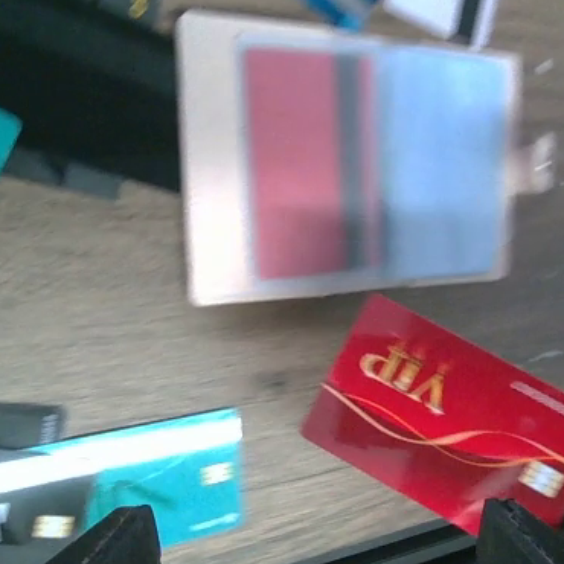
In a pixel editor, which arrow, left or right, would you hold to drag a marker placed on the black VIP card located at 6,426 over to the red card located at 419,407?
right
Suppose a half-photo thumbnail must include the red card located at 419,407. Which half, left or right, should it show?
right
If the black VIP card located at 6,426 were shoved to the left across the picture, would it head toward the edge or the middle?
the edge
